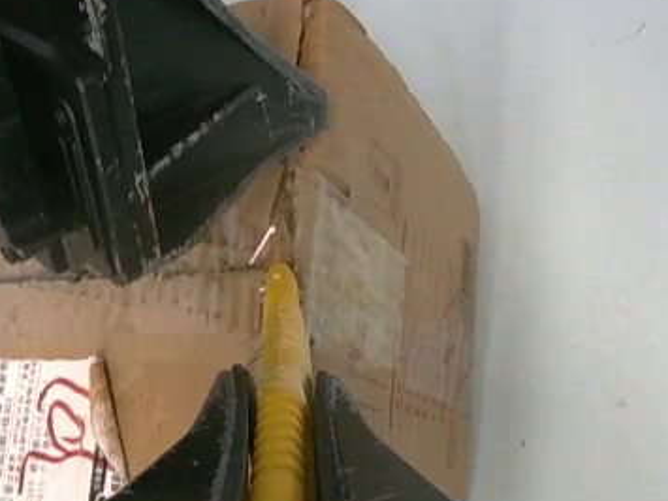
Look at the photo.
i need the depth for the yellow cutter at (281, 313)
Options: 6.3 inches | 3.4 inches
6.3 inches
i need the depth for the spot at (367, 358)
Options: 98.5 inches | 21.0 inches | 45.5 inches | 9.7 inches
9.7 inches
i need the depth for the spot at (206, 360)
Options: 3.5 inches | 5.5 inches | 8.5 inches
8.5 inches
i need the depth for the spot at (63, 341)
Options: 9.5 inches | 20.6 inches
9.5 inches
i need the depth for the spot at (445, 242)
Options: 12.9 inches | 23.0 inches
12.9 inches
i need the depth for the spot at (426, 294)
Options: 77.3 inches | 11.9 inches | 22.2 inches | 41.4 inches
11.9 inches
